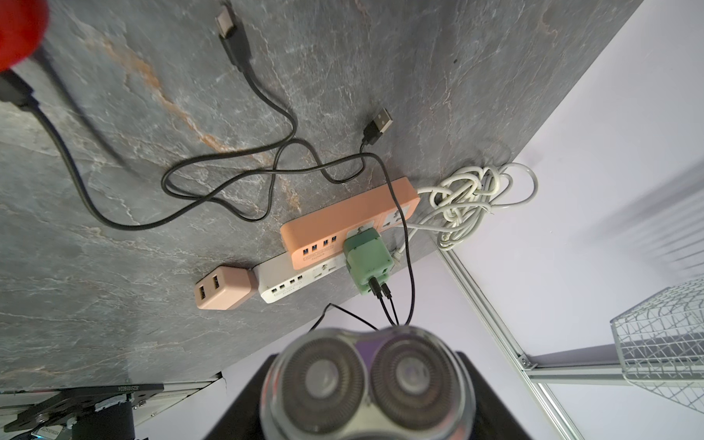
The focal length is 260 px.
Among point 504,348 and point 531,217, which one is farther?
point 504,348

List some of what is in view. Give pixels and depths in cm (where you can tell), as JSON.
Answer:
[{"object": "white power strip", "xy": [280, 283], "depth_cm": 30.1}, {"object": "peach power strip", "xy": [336, 224], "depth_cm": 27.1}, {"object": "looped black cables", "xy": [224, 180]}]

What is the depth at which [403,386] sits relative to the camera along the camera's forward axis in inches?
2.45

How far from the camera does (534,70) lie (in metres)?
0.27

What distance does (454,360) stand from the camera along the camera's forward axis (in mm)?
67

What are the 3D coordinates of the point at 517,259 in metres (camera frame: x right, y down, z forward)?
(0.402, 0.090, 0.628)

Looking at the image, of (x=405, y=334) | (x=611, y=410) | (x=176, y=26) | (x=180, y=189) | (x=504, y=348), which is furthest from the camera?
(x=504, y=348)

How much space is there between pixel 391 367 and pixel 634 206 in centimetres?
53.2

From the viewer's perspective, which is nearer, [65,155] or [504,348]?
[65,155]

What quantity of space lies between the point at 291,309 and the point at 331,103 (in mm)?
434

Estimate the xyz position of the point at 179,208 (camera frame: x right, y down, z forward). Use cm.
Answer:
(-11.9, -0.8, 18.4)

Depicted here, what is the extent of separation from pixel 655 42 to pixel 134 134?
53.5 centimetres

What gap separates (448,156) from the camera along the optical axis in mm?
332

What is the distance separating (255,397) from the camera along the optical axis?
0.232 feet

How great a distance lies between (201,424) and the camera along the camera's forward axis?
68.2cm

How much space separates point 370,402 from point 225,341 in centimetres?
50.2

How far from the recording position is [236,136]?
0.16 m

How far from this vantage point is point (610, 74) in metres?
0.35
